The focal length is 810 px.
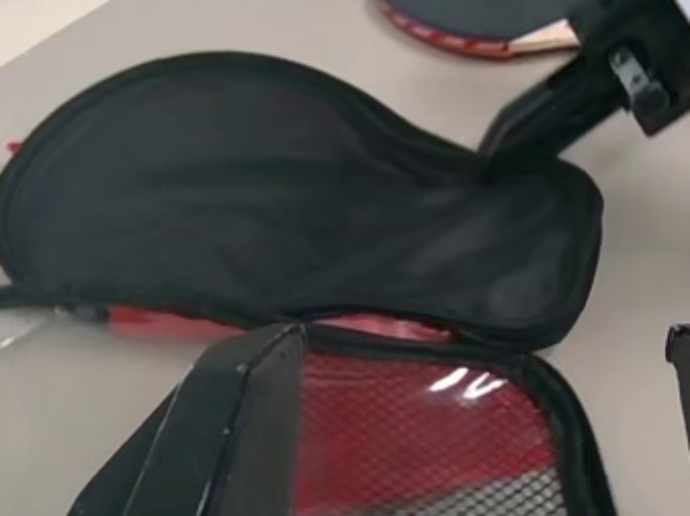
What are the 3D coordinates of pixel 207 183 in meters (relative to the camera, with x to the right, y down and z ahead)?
(-0.064, -0.035, 0.390)

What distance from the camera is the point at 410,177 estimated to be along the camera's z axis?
382 mm

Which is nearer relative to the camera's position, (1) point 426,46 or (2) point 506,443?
(2) point 506,443

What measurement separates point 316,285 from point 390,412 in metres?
0.071

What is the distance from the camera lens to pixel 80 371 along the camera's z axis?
1.032ft

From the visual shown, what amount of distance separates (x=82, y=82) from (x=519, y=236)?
11.73 inches

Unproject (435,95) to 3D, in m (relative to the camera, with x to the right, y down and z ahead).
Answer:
(0.051, -0.091, 0.452)

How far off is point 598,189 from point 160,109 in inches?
8.89

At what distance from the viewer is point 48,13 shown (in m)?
0.597

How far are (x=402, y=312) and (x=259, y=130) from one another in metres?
0.154

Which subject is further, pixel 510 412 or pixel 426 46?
pixel 426 46

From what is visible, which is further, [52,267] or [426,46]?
[426,46]

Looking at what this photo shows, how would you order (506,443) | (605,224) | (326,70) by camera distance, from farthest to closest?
(326,70) > (605,224) > (506,443)

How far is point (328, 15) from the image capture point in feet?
1.799

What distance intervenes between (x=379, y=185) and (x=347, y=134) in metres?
0.042

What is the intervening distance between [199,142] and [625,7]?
21.2 cm

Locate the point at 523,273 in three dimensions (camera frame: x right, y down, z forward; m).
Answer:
(0.072, 0.006, 0.321)

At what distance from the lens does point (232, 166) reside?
15.62 inches

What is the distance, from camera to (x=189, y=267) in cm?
34.2

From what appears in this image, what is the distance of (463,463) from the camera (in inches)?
10.22

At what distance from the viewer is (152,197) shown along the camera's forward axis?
383 millimetres

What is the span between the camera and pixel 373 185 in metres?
0.380

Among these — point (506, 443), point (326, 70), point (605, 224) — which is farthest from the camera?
point (326, 70)
